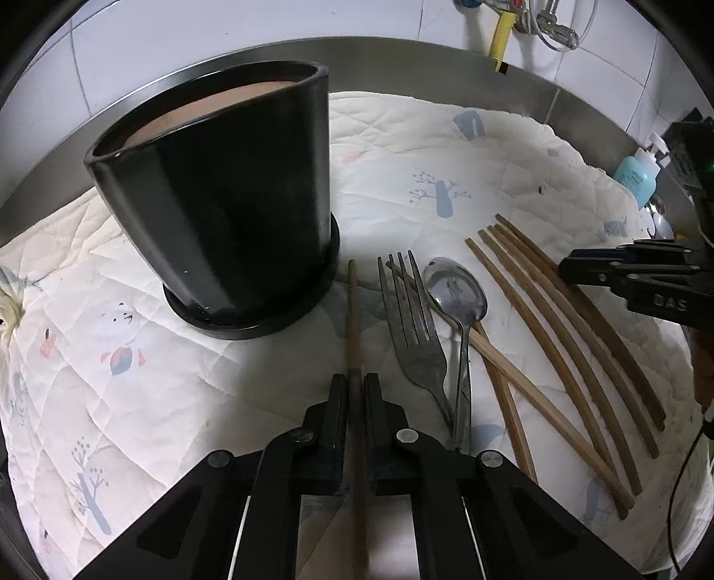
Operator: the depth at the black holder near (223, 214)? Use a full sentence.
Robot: The camera sees the black holder near (223, 214) at a depth of 7.6cm.
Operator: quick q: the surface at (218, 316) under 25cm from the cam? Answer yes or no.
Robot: yes
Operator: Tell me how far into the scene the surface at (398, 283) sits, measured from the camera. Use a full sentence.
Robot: The range from the camera to the surface at (398, 283) is 15.8cm.
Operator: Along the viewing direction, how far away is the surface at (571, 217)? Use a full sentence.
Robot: Along the camera's viewing axis, the surface at (571, 217) is 20.8cm out.
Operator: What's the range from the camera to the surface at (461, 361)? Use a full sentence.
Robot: As far as I can tell, the surface at (461, 361) is 13.4cm from the camera.
